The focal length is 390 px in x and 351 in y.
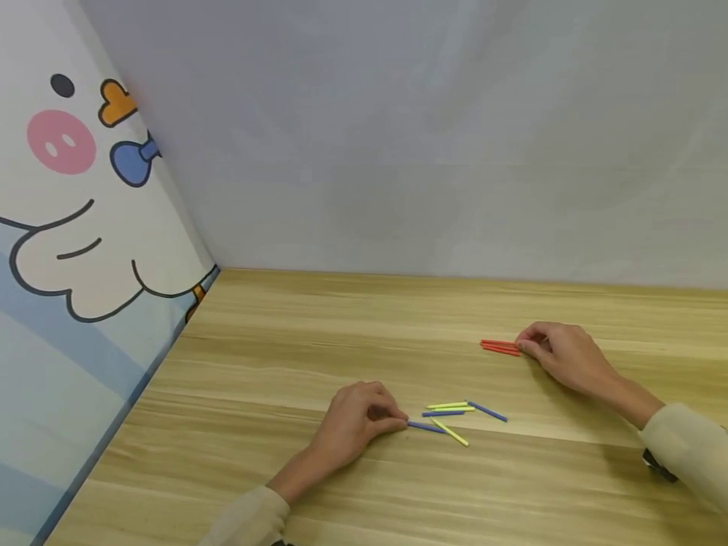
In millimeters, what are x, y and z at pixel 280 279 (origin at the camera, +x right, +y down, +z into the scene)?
(-166, 15, 770)

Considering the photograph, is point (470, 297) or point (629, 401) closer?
point (629, 401)

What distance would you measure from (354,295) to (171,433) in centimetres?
36.8

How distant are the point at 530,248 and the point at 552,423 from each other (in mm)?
299

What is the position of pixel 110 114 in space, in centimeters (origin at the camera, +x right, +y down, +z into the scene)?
(-36.8, -25.5, 56.5)

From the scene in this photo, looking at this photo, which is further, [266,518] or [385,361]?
[385,361]

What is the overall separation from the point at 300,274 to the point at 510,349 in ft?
1.375

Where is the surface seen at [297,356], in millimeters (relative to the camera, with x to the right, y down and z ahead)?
(-110, 154, 638)

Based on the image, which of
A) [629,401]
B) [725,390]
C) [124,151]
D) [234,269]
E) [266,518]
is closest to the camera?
[266,518]

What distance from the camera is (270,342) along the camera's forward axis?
2.187 ft

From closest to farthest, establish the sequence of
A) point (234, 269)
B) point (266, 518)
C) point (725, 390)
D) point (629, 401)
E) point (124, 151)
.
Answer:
point (266, 518), point (629, 401), point (725, 390), point (124, 151), point (234, 269)

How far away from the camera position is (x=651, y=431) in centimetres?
39.3

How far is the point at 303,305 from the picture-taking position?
28.01 inches

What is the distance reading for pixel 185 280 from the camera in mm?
730

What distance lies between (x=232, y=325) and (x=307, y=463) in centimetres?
35.5

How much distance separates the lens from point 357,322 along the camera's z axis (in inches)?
26.49

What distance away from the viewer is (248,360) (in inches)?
25.32

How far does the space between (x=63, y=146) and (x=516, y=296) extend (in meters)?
0.705

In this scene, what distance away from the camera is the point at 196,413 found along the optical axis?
1.879 ft

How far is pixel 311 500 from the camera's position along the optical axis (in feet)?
1.529

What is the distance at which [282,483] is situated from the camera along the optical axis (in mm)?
415

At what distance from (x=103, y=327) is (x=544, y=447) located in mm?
640

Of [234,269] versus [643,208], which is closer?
[643,208]
